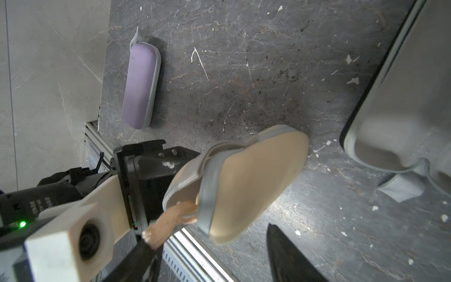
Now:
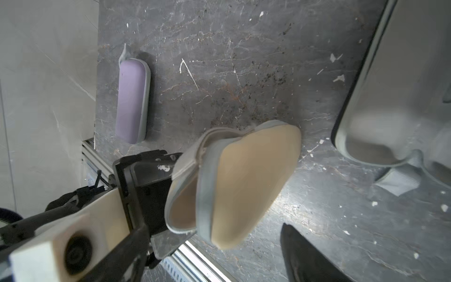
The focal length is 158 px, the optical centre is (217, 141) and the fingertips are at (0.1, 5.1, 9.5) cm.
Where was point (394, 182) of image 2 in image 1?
[397, 189]
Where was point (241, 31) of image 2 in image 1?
[257, 24]
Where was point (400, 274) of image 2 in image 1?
[392, 278]
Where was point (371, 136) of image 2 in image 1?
[380, 141]
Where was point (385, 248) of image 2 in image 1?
[380, 252]
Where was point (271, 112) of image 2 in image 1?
[281, 109]
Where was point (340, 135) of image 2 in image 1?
[349, 138]
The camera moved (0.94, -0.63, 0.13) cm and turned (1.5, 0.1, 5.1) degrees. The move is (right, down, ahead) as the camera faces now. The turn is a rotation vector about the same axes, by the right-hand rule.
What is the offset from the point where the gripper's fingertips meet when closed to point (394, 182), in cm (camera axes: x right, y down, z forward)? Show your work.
In image 1: (397, 189)
Lens distortion: small
Corrected for the turn = (397, 189) rotated by (-1.5, -0.1, -5.1) degrees = (401, 177)
Shift in x = 401 − 394 = 7 px, too small to triangulate
Depth ≈ 17.3 cm
Right of the camera ≈ 19.5 cm
Down from the camera ≈ 4.2 cm
From the fingertips = (right, down, depth) − fingertips = (19.5, 4.2, 17.3) − (0.1, 5.1, 9.5) = (19.4, -0.9, 7.8) cm
Between the fingers? no
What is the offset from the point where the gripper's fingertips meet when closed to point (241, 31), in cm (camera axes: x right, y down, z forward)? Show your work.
In image 1: (257, 24)
Lens distortion: small
Corrected for the turn = (257, 24) rotated by (-1.5, -0.1, -5.1) degrees = (246, 27)
Shift in x = 246 − 241 = 5 px, too small to triangulate
Depth ≈ 24.1 cm
Right of the camera ≈ 3.7 cm
Down from the camera ≈ -15.6 cm
From the fingertips = (right, down, depth) − fingertips = (3.7, -15.6, 24.1) − (0.1, 5.1, 9.5) = (3.6, -20.7, 14.6) cm
Between the fingers? no
